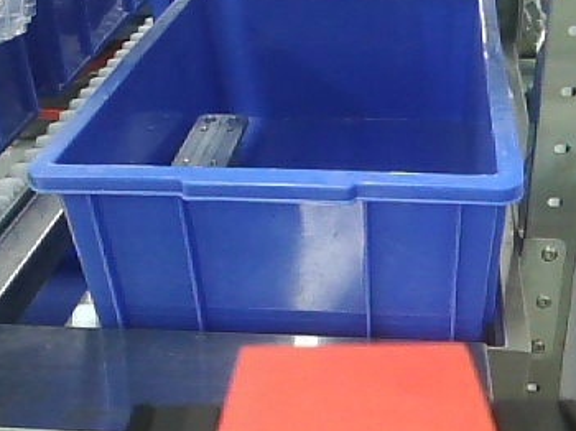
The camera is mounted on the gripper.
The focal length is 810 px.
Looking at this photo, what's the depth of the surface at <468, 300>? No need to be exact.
24 in

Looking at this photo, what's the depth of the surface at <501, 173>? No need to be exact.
22 in

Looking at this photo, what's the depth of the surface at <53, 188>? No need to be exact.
24 in

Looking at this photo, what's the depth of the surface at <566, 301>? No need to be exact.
29 in

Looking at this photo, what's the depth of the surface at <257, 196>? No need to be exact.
23 in

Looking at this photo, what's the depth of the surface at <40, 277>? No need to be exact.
30 in

